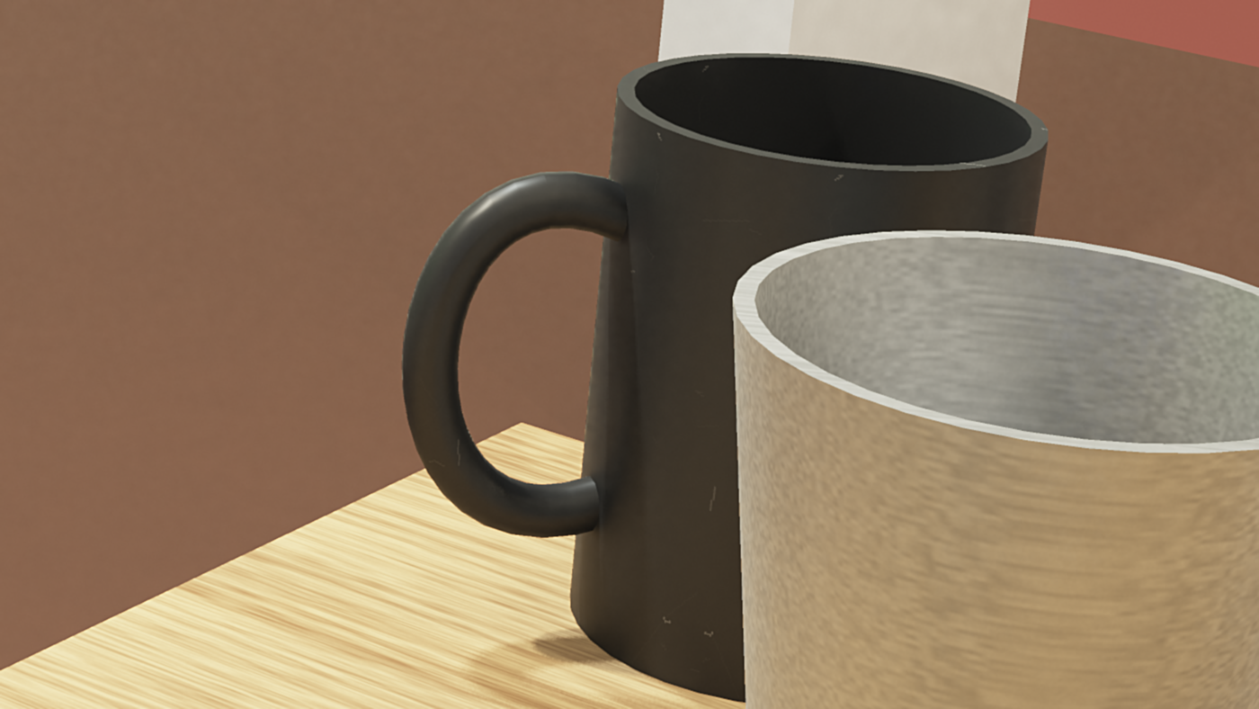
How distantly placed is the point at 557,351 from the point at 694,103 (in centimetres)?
272.2

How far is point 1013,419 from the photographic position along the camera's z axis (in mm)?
447

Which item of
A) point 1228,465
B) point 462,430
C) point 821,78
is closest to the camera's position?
point 1228,465

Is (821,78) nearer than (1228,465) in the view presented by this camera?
No

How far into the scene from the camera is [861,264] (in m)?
0.434

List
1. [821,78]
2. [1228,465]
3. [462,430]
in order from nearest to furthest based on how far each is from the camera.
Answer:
1. [1228,465]
2. [462,430]
3. [821,78]

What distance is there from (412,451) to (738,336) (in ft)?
8.368

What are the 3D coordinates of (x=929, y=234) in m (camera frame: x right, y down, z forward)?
(0.046, -0.018, 0.440)

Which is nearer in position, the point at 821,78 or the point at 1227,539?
the point at 1227,539

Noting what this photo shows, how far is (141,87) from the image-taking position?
163.34 inches

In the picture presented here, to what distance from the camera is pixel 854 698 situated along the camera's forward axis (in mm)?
388

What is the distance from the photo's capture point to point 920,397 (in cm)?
44.4

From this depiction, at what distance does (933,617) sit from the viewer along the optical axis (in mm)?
375

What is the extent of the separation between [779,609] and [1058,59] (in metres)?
4.546

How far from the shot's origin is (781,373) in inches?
14.98

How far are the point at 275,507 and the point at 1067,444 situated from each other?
2.442 metres

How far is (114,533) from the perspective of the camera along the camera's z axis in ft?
8.773

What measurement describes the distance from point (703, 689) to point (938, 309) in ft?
0.328

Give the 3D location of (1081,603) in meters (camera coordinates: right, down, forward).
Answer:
(0.058, 0.032, 0.370)

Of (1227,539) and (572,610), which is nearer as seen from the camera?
(1227,539)

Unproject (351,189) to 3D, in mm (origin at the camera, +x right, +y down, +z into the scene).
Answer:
(-365, -217, 3772)

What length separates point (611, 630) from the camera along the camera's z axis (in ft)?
1.701
